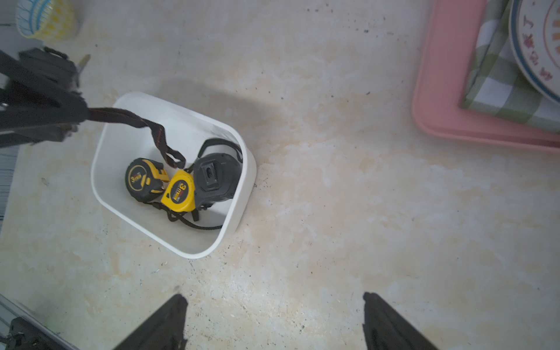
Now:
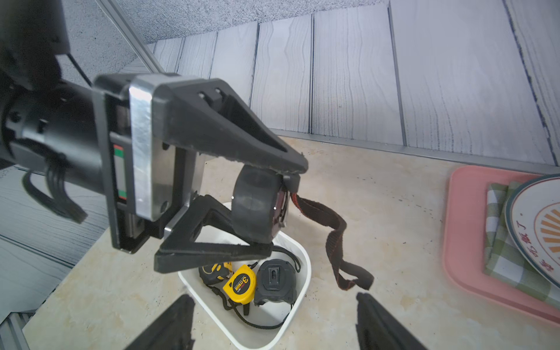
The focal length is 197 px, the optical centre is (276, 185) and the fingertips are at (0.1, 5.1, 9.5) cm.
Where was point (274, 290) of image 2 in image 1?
[214, 189]
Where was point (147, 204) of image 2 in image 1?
out of view
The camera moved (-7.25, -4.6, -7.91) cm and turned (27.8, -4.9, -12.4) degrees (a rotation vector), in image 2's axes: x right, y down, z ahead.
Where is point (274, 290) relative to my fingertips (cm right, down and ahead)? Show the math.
Match in image 1: (214, 189)
Lens distortion: small
Corrected for the turn = (214, 189) rotated by (-27.8, 4.9, 12.4) degrees = (215, 278)
Disparity in x = 215 − 274 = -59 px
Pixels from centre = 215 − 276 = -61 px
Depth = (focal length × move right − pixels from centre × move ahead) / disparity = (197 × (-7.25) − (-61) × (-7.91)) / (-59) = (-1428.25 − 482.51) / (-59) = -1910.76 / (-59) = 32.4 cm
Right of the camera ≈ -0.2 cm
Down from the camera ≈ 16.1 cm
From the fingertips = (right, down, depth) − fingertips = (-0.2, 16.1, 32.4) − (0.1, 5.1, 9.5) = (-0.3, 11.0, 22.9) cm
Between the fingers? no
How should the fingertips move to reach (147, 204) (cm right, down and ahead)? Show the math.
Match in image 1: out of view, so can't triangulate
Depth ≈ 10.7 cm
Right of the camera = (x − centre x) × depth / focal length = (147 − 276) × 10.7 / 197 = -7.0 cm
Down from the camera = (y − centre y) × depth / focal length = (204 − 185) × 10.7 / 197 = 1.0 cm
From the fingertips = (right, down, depth) − fingertips = (-7.0, 1.0, 10.7) − (0.1, 5.1, 9.5) = (-7.1, -4.1, 1.2) cm
Between the fingers? no
